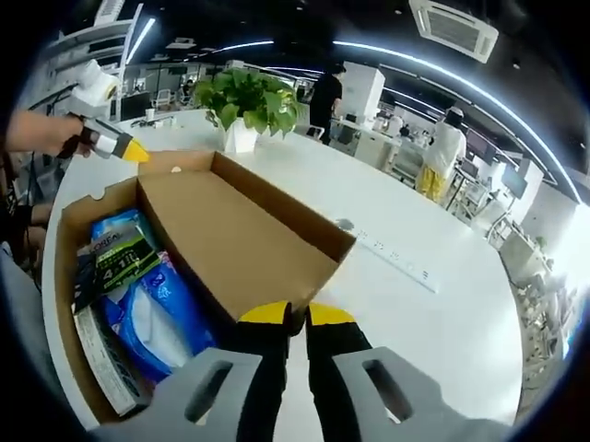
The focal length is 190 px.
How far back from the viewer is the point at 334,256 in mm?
230

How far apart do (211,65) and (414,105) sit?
21.973 ft

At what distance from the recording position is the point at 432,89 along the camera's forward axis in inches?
128.32

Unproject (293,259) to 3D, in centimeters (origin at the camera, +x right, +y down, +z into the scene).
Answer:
(-0.2, 4.4, 20.7)

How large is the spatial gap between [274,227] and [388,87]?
22.012 ft

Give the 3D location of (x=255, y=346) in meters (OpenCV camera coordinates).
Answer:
(-0.017, 0.054, 0.067)

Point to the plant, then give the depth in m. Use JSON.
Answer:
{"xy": [244, 102], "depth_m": 0.478}

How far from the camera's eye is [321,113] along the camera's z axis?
2822mm

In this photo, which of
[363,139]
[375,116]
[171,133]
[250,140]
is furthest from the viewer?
[375,116]

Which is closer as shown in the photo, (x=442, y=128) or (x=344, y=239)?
(x=344, y=239)

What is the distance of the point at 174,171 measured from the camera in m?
0.27

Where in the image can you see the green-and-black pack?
(115, 258)

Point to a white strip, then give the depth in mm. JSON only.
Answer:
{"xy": [396, 262], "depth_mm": 341}

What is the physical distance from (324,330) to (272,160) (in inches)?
23.48

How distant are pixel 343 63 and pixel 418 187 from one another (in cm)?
429.0

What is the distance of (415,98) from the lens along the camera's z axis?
4.32 m

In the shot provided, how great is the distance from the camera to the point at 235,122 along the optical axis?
529mm

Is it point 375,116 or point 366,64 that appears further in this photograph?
point 375,116

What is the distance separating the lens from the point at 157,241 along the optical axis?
203 millimetres

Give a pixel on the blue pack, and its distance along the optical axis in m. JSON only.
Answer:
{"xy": [157, 313], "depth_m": 0.113}

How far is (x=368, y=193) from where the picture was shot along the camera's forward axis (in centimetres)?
58.6

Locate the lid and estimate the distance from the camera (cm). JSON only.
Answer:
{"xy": [231, 230], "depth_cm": 21.0}
